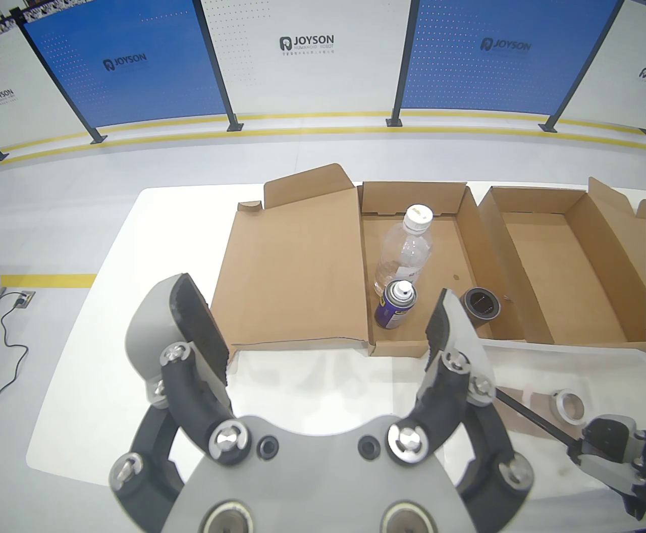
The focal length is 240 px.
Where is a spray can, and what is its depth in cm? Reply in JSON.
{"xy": [397, 299], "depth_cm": 31.3}
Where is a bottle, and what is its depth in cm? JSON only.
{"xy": [407, 243], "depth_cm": 29.9}
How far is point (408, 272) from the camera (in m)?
0.33
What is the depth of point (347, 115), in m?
2.21
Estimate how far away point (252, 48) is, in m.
1.75
